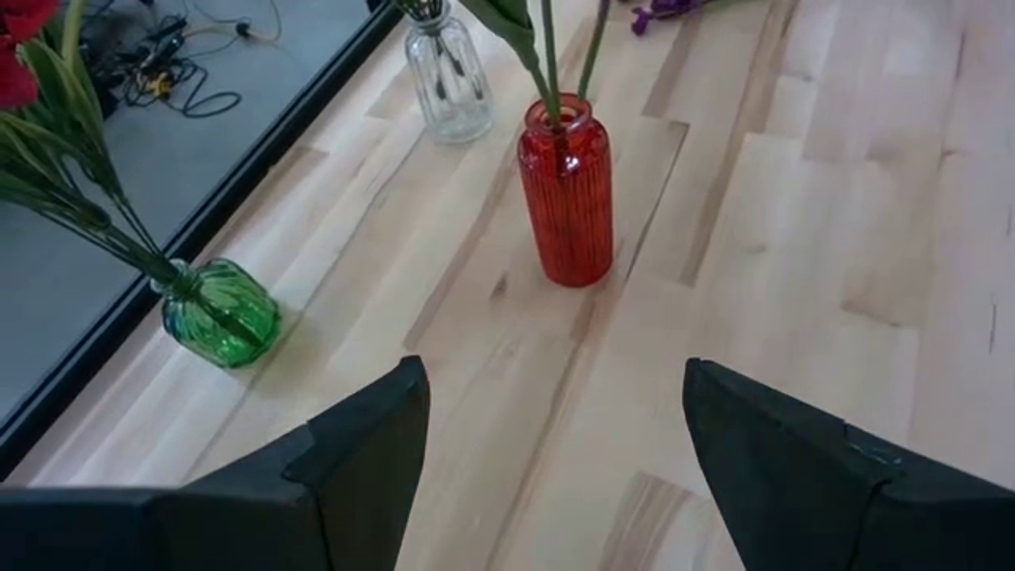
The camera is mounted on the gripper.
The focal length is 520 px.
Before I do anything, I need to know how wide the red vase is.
5.0 cm.

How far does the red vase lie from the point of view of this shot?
27.5 cm.

